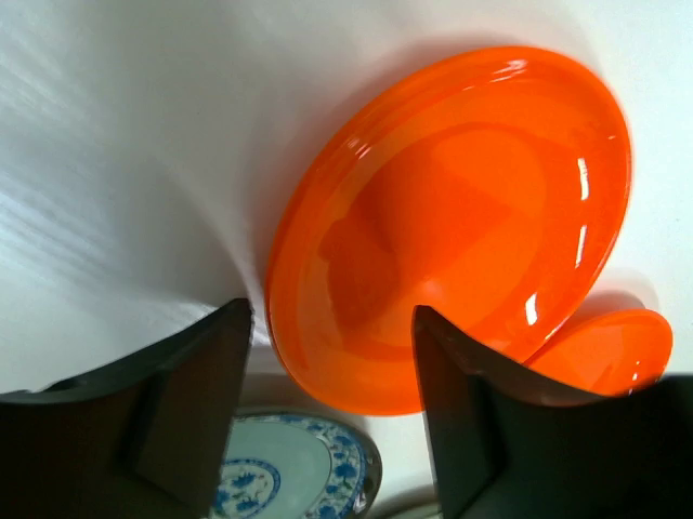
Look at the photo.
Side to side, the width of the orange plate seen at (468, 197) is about 15.1 centimeters.
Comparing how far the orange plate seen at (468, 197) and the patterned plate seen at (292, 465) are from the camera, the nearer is the orange plate.
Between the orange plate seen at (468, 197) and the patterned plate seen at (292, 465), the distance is 14.8 centimeters.
